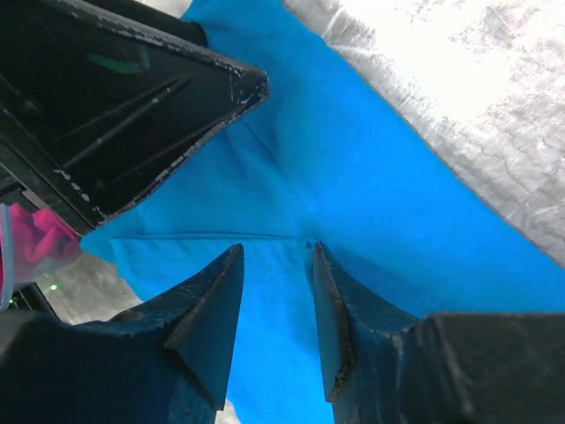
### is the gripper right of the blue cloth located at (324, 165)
no

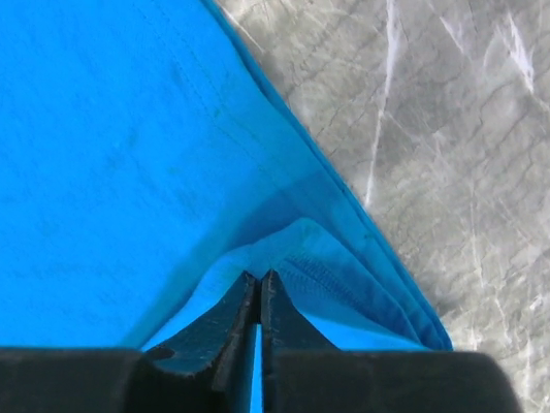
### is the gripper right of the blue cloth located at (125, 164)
yes

